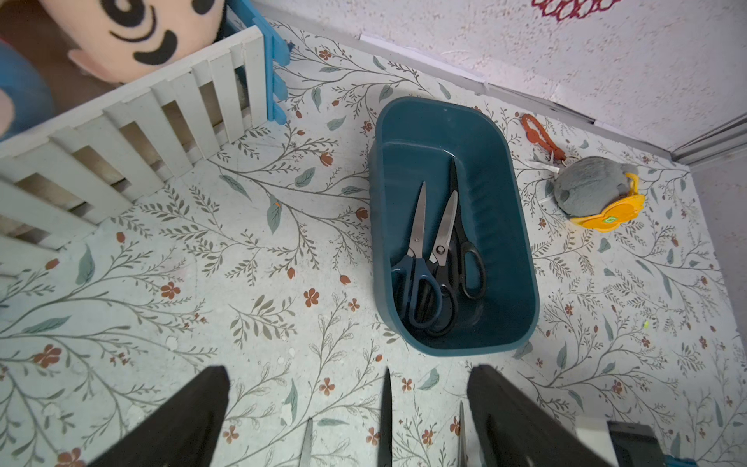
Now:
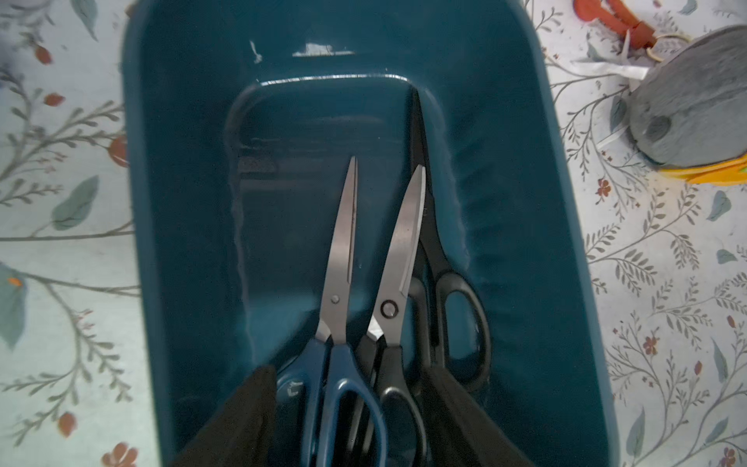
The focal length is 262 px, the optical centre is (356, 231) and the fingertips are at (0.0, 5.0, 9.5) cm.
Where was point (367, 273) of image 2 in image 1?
[429, 234]
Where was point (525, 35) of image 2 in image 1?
[503, 143]
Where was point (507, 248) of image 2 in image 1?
[495, 244]
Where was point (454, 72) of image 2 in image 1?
[473, 154]
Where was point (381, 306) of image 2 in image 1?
[436, 248]
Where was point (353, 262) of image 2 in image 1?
[423, 228]
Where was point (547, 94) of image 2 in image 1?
[513, 172]
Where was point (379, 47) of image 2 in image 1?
[438, 137]
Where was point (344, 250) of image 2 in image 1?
[422, 221]
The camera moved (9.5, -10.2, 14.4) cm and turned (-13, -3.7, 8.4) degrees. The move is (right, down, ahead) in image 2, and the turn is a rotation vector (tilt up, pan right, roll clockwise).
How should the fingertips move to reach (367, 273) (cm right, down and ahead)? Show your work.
Match in image 1: (429, 234)
Lens distortion: small
Corrected for the turn = (429, 234) rotated by (13, 3.7, -8.4) degrees = (445, 161)
Shift in y = 161 − 273 = -112 px
Pixels from centre = 161 − 231 = -70 px
Depth = (focal length × move down − pixels from centre × move ahead) / shift = (262 × (-10.2) − (-70) × 14.4) / (-112) = (-2672.4 − (-1008)) / (-112) = -1664.4 / (-112) = 14.9 cm
Right of the camera ≈ 0.6 cm
Down from the camera ≈ 2.2 cm
From the fingertips = (right, down, depth) − fingertips = (0.6, 2.2, 14.9) − (0.0, 5.0, 9.5) = (0.6, -2.8, 5.4) cm
Between the fingers? no
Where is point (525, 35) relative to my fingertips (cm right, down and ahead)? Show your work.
Match in image 1: (503, 143)
Lens distortion: small
Corrected for the turn = (503, 143) rotated by (13, 3.7, -8.4) degrees = (525, 38)
Shift in y = 38 − 35 = 3 px, too small to triangulate
Estimated depth ≈ 11.4 cm
Right of the camera ≈ 7.4 cm
Down from the camera ≈ -8.0 cm
From the fingertips = (right, down, depth) − fingertips = (7.4, -8.0, 11.4) − (0.0, 5.0, 9.5) = (7.4, -13.0, 1.9) cm
Between the fingers? no
